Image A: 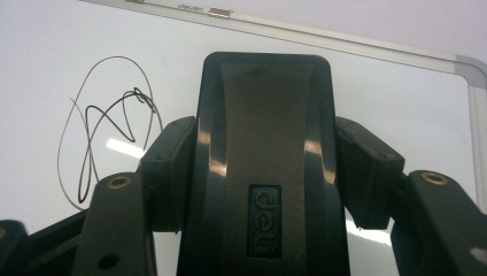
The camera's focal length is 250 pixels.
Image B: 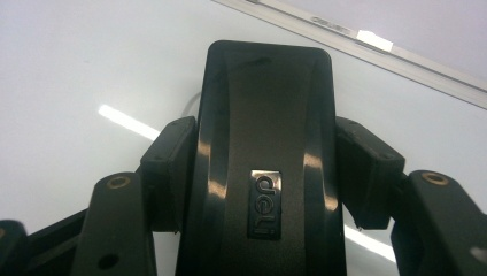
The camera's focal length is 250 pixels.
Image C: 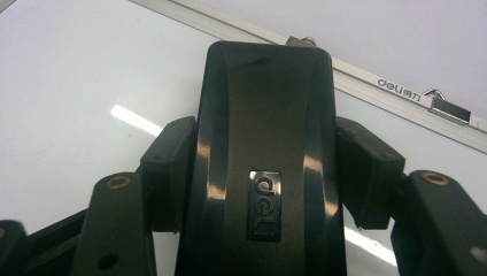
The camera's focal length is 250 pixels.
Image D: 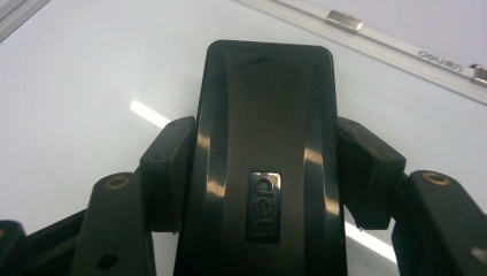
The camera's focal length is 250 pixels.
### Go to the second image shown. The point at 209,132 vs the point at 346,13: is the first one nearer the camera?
yes

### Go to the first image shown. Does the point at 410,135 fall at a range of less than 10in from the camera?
yes

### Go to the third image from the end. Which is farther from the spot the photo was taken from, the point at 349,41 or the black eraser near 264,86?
Checking the point at 349,41 against the black eraser near 264,86, the farther from the camera turns out to be the point at 349,41.

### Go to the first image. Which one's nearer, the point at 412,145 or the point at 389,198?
Of the two, the point at 412,145 and the point at 389,198, the one nearest the camera is the point at 389,198.

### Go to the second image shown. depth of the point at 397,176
The point at 397,176 appears at a camera distance of 2.7in.

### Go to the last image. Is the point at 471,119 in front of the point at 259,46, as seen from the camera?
no

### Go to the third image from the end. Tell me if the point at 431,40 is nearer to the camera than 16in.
yes

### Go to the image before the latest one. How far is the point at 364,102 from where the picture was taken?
The z-distance from the camera to the point at 364,102 is 4.9in.

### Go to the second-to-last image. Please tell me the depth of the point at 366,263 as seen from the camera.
The camera is separated from the point at 366,263 by 3.9in.

